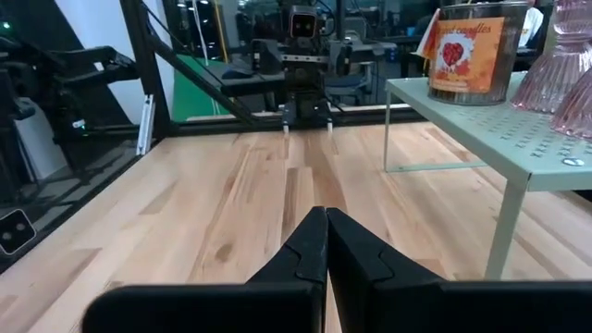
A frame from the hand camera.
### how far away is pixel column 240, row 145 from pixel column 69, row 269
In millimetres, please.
388 mm

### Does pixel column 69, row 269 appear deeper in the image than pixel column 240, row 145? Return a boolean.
false

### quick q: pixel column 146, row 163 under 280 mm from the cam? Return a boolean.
false

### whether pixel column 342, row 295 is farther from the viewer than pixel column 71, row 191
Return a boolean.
false

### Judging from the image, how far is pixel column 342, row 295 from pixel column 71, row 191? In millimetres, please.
585 mm

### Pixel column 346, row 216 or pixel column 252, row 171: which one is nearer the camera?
pixel column 346, row 216

